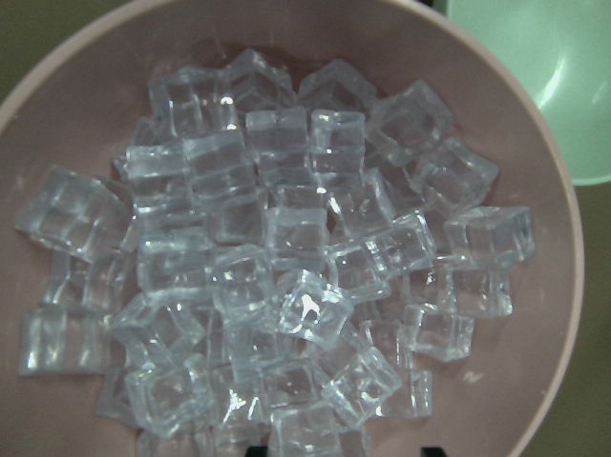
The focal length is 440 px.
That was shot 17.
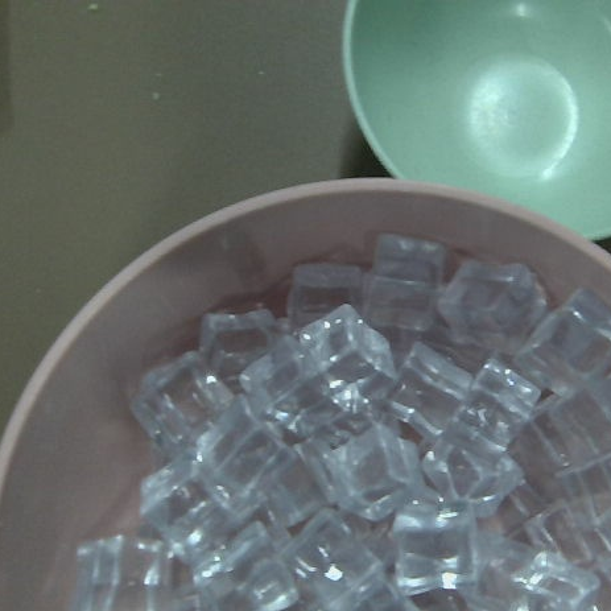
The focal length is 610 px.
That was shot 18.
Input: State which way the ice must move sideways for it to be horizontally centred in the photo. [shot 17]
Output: left
